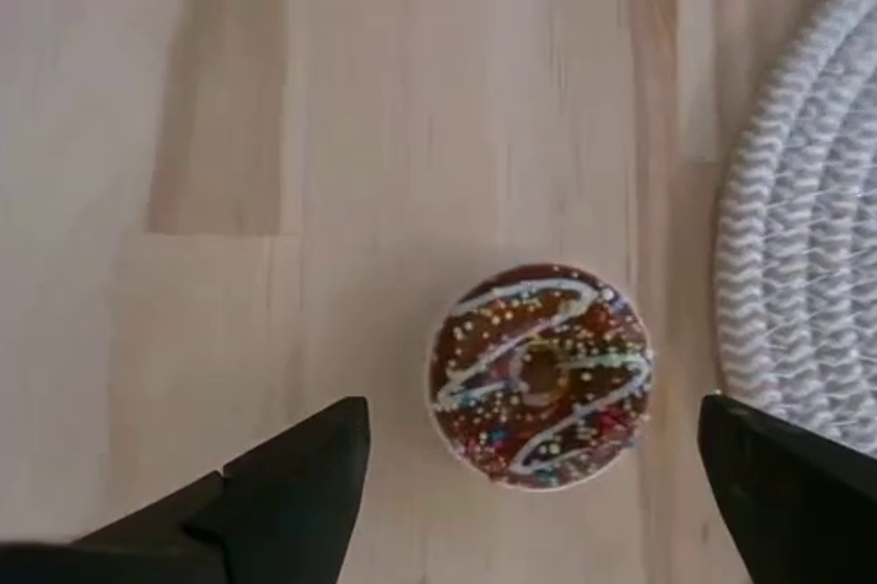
Prompt: Where is the donut at (x=539, y=370) vertically relative to where my hand is pointing, in the wrist camera image, in cm?
Response: 0.5 centimeters up

Prompt: How far ahead of the fingertips is the donut at (x=539, y=370), measured along the gripper's pointing direction, in cm?
Response: 1.0 centimeters

